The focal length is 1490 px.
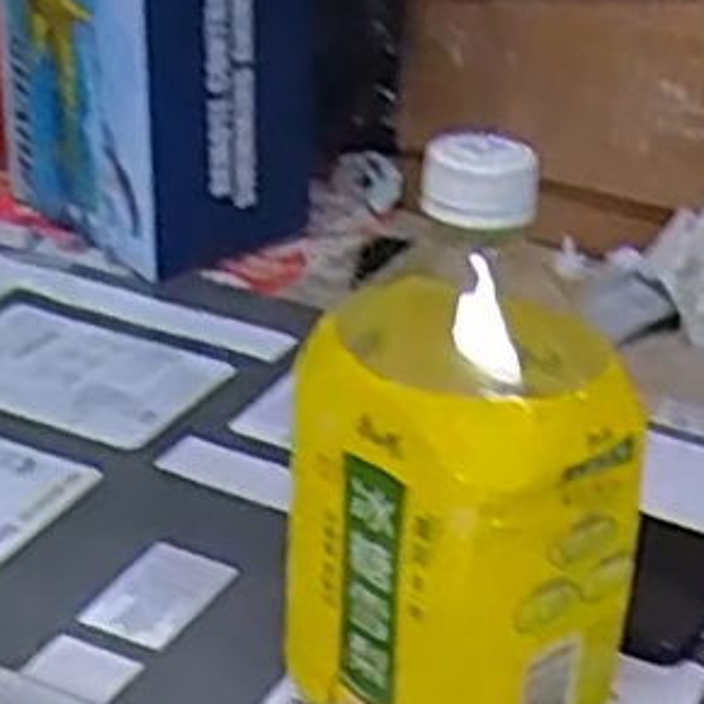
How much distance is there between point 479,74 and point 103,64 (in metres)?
0.207

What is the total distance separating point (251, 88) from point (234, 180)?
5.2cm

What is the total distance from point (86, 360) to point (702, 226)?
1.041 ft

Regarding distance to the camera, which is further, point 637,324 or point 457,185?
point 637,324

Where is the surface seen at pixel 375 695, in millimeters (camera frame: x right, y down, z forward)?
(7, 104, 454)

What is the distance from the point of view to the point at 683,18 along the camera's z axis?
2.509ft

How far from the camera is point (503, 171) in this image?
1.337 ft

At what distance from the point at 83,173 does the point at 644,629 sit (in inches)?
16.99

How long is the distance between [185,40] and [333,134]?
8.25 inches

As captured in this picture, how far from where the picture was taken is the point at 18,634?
53.8 cm

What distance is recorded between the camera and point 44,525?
600mm

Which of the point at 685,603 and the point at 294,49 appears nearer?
the point at 685,603

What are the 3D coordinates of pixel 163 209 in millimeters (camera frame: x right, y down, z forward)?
(-99, -75, 786)

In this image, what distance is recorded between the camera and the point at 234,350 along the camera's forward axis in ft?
2.425

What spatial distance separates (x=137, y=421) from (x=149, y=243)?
6.34 inches

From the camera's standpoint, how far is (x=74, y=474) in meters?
0.626

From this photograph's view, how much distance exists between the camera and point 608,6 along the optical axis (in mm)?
781

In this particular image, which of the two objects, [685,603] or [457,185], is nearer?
[457,185]

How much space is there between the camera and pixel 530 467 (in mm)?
408

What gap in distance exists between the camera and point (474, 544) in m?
0.411

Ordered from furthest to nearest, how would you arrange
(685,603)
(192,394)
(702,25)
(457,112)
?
1. (457,112)
2. (702,25)
3. (192,394)
4. (685,603)

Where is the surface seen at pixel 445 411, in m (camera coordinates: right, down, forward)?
(0.025, 0.016, 0.403)

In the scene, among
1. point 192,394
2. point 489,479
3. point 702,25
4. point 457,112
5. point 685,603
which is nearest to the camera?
point 489,479
